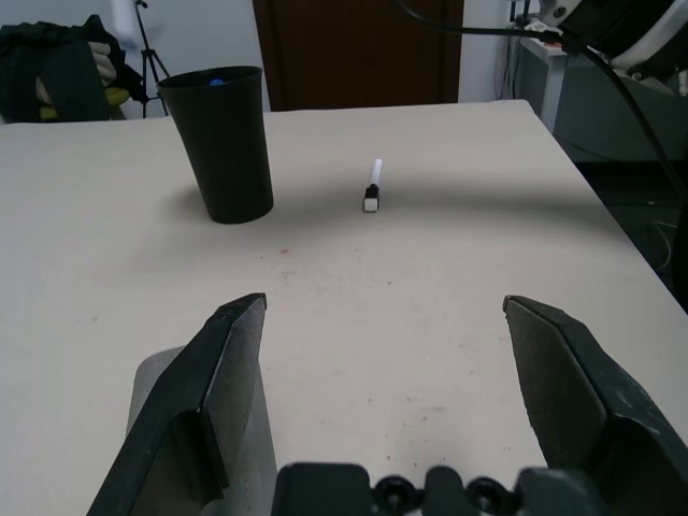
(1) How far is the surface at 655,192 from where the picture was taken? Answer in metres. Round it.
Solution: approx. 1.69 m
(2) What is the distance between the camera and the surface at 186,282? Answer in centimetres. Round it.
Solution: approx. 30 cm
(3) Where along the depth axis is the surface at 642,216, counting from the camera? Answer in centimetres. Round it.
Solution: approx. 157 cm
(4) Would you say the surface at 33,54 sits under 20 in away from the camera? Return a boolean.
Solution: false
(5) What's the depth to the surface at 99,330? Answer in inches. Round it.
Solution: approx. 10 in
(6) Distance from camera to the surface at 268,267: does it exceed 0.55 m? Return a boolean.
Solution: false
